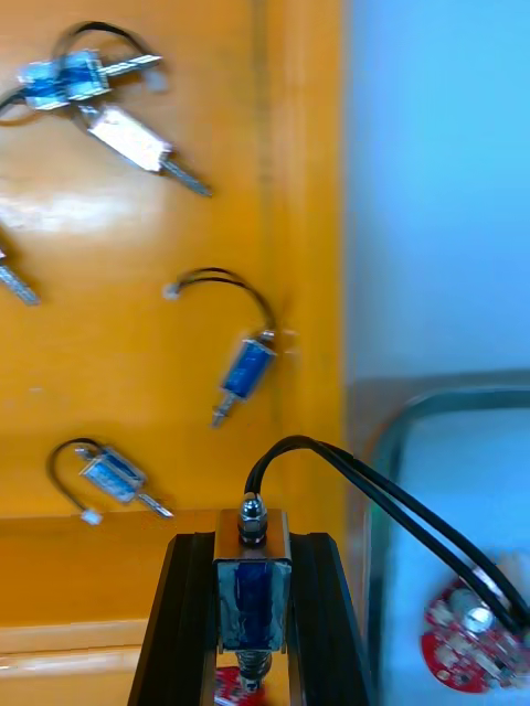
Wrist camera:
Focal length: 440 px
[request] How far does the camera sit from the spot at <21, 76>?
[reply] around 18.2 centimeters
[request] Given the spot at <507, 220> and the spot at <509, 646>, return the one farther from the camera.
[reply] the spot at <509, 646>
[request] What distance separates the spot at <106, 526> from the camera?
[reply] around 23.6 centimeters
